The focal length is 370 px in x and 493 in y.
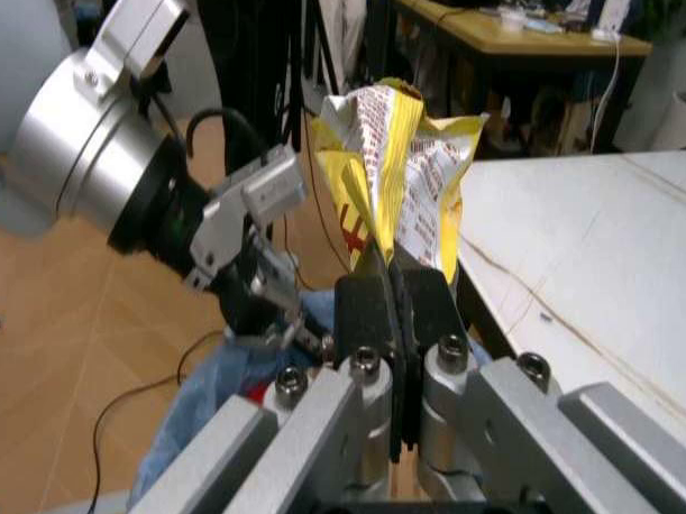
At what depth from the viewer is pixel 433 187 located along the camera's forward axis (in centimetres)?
16.2

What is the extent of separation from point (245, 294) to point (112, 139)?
0.098 metres

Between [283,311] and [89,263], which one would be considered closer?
[283,311]

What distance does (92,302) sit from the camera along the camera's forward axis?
1.373m

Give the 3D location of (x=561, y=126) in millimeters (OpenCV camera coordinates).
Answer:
(1362, -610, 2241)

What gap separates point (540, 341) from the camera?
0.330 meters

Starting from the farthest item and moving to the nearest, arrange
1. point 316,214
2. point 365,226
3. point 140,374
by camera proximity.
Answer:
point 316,214
point 140,374
point 365,226

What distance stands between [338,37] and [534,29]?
1381 mm

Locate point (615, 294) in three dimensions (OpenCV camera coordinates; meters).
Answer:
(0.289, 0.030, 0.380)

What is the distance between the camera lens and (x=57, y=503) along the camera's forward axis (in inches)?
36.46

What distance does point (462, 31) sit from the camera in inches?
53.73

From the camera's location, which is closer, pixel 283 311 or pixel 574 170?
pixel 283 311

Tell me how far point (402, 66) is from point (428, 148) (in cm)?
227.8

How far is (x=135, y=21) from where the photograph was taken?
0.194 meters

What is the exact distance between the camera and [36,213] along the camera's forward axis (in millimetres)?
207

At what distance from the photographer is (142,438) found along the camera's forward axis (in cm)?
105.5

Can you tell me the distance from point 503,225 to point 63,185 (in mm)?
436
